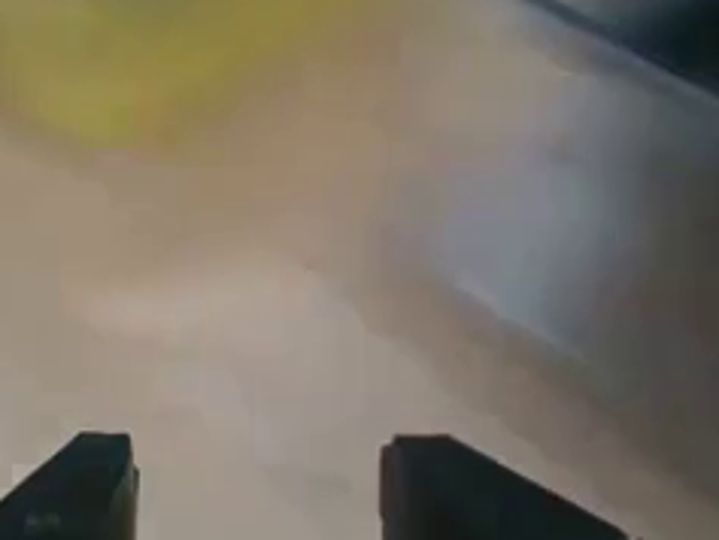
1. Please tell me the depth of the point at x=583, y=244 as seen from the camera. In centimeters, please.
27 cm, roughly.
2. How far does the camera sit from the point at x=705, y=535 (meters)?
Somewhere near 0.22 m.
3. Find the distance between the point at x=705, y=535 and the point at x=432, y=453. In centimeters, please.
My estimate is 14 cm.
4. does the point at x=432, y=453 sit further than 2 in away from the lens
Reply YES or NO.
YES
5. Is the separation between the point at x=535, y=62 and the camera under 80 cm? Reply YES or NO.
YES
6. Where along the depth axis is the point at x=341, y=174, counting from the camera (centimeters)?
I'd say 29 cm.
